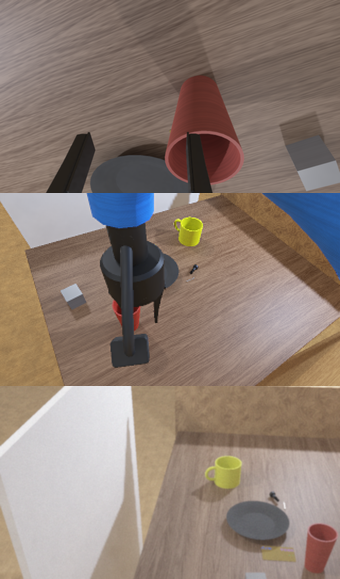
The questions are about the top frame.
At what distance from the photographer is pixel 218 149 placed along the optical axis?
0.248 metres

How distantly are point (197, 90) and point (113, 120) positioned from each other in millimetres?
146

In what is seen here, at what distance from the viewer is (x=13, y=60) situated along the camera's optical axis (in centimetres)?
29.7

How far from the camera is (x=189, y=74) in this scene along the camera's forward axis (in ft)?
0.955

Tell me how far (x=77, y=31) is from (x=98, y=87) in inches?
2.97

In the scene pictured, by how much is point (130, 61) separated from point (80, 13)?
75 mm

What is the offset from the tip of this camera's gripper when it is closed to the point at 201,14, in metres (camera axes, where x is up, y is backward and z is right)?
(0.107, -0.145, 0.048)

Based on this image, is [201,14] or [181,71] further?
[181,71]

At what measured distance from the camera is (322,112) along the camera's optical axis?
0.308 metres

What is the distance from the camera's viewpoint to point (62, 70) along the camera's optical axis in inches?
11.83

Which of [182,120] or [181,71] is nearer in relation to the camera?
[182,120]

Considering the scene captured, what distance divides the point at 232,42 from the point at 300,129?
0.542ft

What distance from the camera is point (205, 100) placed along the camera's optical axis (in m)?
0.234

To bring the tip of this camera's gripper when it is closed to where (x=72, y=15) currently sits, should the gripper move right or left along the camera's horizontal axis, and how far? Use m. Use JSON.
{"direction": "left", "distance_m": 0.095}

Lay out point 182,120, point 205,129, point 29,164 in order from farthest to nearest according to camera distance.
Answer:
point 29,164 → point 182,120 → point 205,129

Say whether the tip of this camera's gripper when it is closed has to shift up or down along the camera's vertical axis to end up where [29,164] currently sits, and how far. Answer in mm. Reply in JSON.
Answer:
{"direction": "down", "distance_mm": 98}

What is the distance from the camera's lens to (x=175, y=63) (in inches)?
11.18

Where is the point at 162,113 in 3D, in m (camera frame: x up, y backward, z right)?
(-0.024, -0.327, -0.010)

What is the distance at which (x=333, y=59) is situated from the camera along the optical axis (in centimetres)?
26.7

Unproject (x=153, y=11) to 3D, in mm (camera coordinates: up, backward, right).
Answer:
(92, -252, -17)

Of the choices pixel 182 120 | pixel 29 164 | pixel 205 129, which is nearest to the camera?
pixel 205 129

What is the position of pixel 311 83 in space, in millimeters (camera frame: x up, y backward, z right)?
(16, -286, 172)

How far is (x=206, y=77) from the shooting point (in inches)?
11.23

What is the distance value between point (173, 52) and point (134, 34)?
49 mm

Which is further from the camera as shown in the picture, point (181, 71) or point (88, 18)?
point (181, 71)

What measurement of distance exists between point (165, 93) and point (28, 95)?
192 millimetres

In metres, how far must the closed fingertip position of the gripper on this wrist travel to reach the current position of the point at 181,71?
0.193
